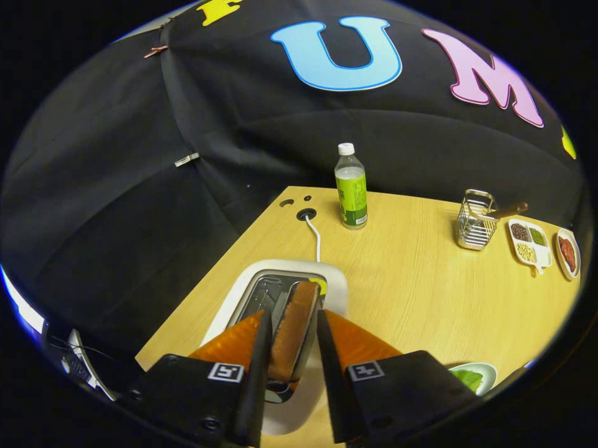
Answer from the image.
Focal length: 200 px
Question: Let me know the depth of the bottle at (351, 186). Roughly is fine.
Answer: Approximately 0.39 m.

Question: Nearer to camera: the toaster at (279, 292), or pixel (411, 168)?
Answer: The toaster at (279, 292) is in front.

Question: Estimate depth: the tabletop at (422, 292). Roughly is fine.
Answer: The camera is 0.28 m from the tabletop at (422, 292).

Question: Pixel (265, 240) closer than pixel (295, 158)?
Answer: yes

Question: Give the 3D distance separating the toaster at (279, 292) and the tabletop at (422, 292). Roughly is fine.
Answer: 0.26 m

Question: I'm trying to figure out if pixel (379, 194) or pixel (177, 285) is closer to the camera. Which?
Answer: Pretty sure it's pixel (379, 194).

Question: Does pixel (162, 196) fall at a range of less than 0.26 m from the camera?
Answer: no

Question: Estimate the camera's range to pixel (164, 246). Roughly is fine.
Answer: Pixel (164, 246) sits about 0.60 m away.

